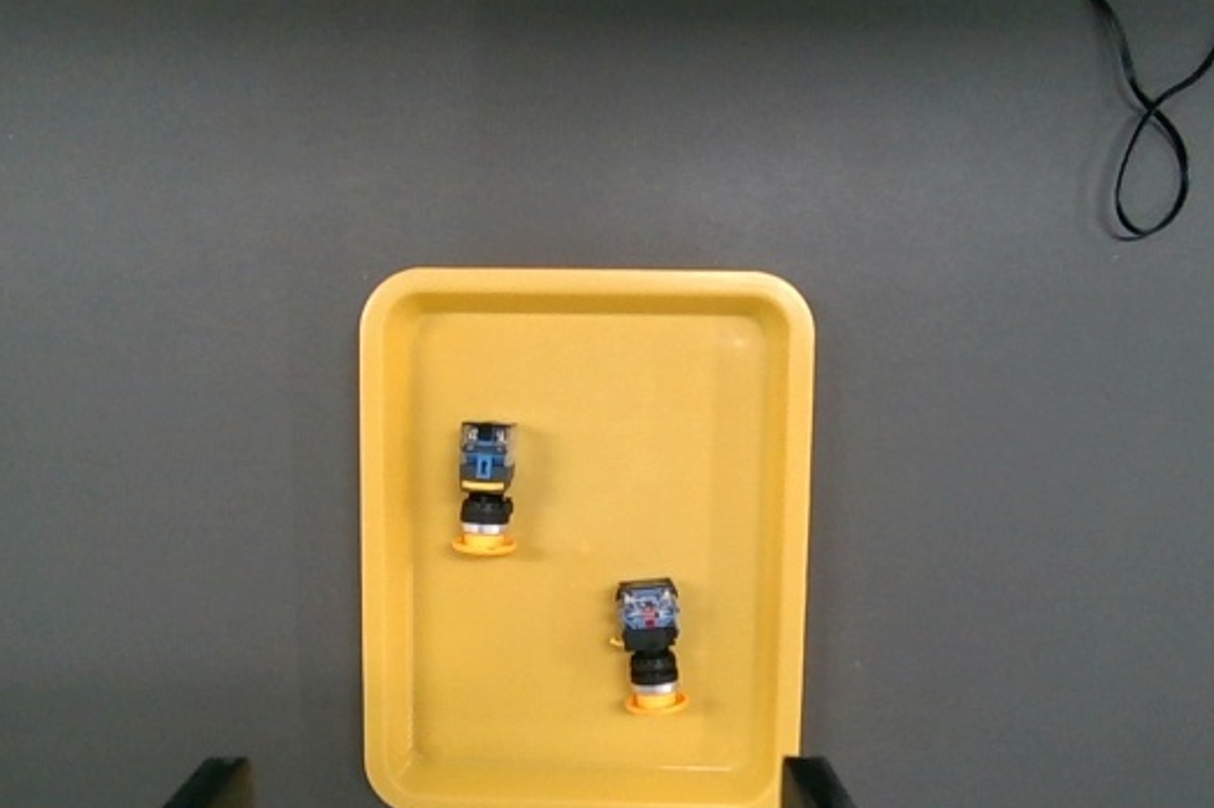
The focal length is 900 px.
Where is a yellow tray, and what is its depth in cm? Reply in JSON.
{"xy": [653, 388], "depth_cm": 55.5}
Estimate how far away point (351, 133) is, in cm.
55.1
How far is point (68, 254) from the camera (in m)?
0.567
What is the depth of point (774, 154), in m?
0.540
